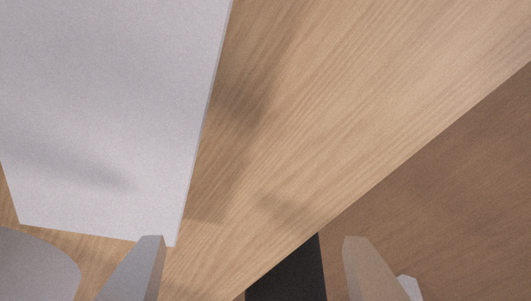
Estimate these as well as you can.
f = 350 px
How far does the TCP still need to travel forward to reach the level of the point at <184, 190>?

2 cm

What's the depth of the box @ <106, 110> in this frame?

10 cm

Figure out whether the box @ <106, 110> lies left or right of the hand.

left

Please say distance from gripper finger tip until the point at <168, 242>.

5 cm

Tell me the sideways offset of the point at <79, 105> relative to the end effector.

left 5 cm

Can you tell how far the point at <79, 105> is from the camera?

10 cm

